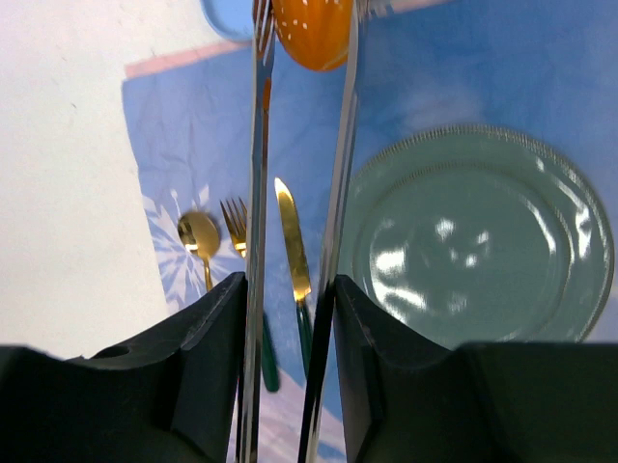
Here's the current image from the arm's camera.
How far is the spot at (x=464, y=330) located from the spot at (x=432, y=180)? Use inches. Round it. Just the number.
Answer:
5
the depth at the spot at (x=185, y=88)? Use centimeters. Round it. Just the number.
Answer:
33
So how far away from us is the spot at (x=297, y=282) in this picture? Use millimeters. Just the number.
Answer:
342
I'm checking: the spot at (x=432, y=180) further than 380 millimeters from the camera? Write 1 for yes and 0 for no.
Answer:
0
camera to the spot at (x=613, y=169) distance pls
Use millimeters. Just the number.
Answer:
280
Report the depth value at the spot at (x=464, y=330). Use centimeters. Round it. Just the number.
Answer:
32
